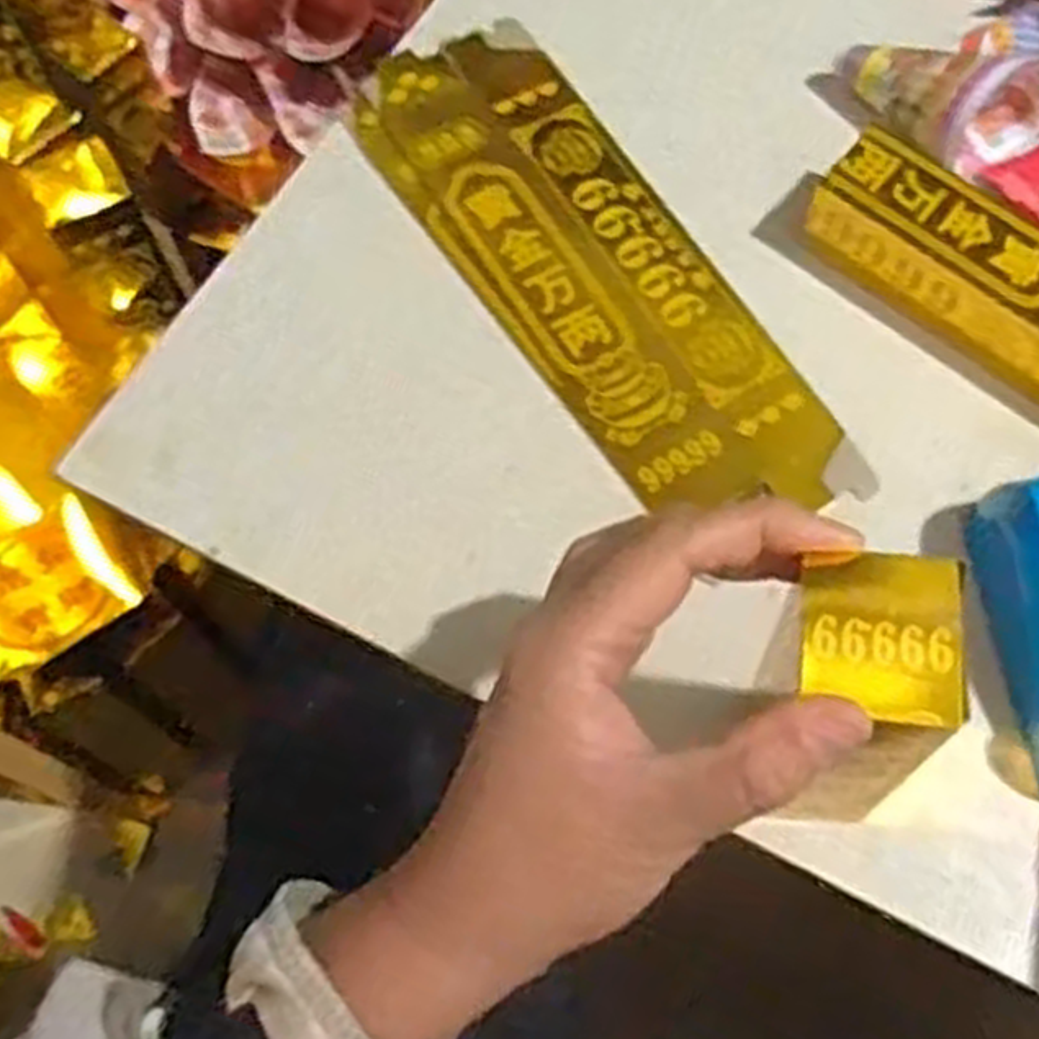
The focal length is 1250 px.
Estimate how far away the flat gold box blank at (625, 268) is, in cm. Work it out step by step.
Endpoints: (440, 43), (814, 510)
Real size ≈ 25.0 cm
Size in the image = √((814 - 440)² + (510 - 43)²) = 598 px
Distance = focal length × real size / size in the image = 1250 × 25.0 / 598 = 52.3 cm
